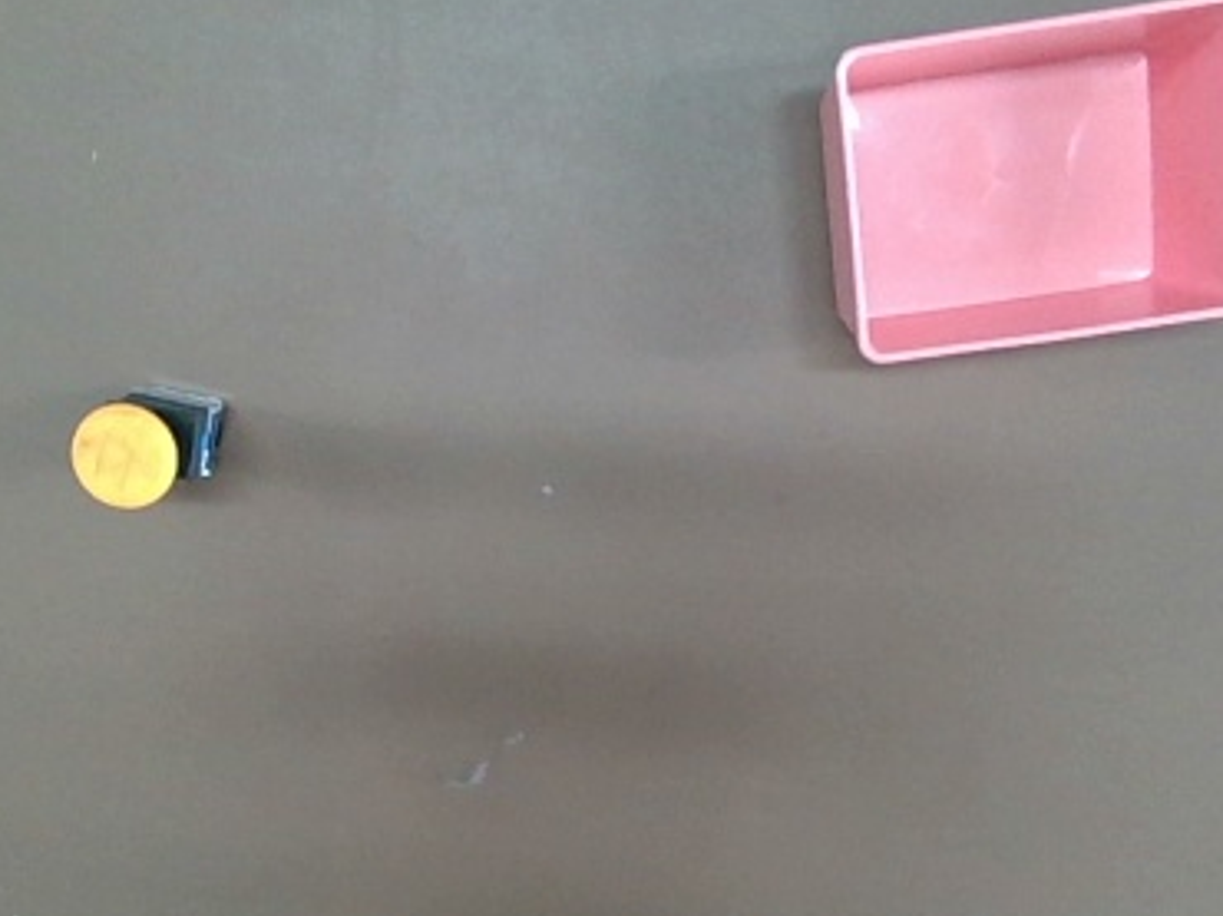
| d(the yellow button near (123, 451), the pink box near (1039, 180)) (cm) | 37.1 |
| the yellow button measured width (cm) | 4.0 |
